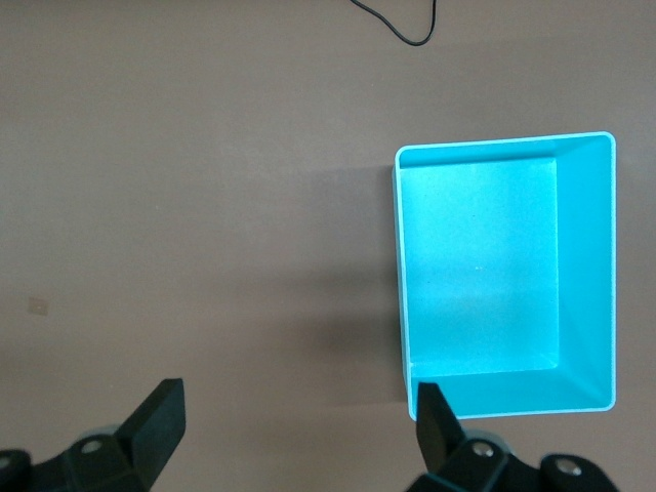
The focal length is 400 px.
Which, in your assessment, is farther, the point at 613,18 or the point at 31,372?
the point at 31,372

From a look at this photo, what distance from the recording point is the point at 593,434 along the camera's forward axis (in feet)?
1.842

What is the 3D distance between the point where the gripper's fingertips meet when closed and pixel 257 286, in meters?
0.398

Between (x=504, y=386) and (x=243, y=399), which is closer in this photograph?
(x=504, y=386)

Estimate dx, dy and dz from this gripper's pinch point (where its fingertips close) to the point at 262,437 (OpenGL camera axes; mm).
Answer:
(-87, -216, -409)

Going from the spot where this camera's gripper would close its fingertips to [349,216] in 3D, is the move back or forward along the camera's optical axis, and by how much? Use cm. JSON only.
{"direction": "forward", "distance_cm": 37.6}

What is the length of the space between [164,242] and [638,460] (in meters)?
0.739

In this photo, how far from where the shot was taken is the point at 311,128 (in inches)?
20.85

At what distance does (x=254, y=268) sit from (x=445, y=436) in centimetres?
45.8

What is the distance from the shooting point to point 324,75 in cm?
52.2

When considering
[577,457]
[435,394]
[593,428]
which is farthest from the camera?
[593,428]

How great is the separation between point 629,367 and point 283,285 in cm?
49.8

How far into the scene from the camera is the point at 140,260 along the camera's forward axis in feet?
1.810

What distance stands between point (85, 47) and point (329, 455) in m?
0.659

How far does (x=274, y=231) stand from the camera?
54.4 cm

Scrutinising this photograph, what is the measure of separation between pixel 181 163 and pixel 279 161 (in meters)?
0.133

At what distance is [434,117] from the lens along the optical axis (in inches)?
20.65

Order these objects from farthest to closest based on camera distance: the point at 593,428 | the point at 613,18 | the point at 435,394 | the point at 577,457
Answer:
the point at 593,428 > the point at 613,18 > the point at 435,394 > the point at 577,457

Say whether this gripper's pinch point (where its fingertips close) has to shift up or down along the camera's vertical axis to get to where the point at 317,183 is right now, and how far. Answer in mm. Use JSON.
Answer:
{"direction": "up", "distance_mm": 146}

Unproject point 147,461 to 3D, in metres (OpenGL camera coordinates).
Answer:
(-0.056, -0.065, -0.119)

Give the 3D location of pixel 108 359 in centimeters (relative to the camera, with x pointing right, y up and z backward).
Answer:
(-32.0, -16.1, -56.7)

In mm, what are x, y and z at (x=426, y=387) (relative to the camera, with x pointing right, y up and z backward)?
(34, -50, -140)

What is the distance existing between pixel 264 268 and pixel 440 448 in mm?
450

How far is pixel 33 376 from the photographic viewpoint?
572 millimetres

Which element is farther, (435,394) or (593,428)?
(593,428)

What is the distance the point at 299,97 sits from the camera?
526mm

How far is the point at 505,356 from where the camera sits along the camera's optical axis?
1.812 ft
